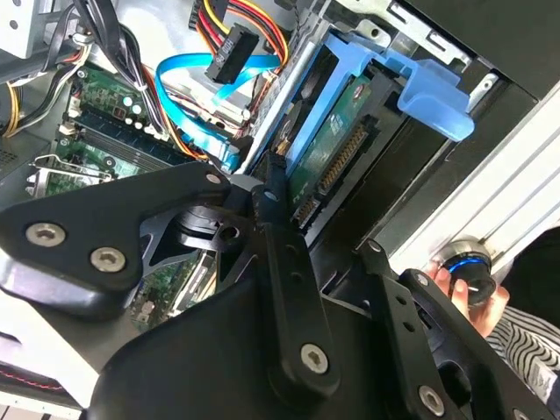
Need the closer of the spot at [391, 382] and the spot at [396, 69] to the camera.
The spot at [391, 382]

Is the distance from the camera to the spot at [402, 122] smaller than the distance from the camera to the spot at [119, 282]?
No

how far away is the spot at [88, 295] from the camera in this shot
2.4 inches

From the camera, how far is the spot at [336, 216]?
4.7 inches

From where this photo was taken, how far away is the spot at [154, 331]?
2.5 inches

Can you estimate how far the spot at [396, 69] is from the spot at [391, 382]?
3.5 inches

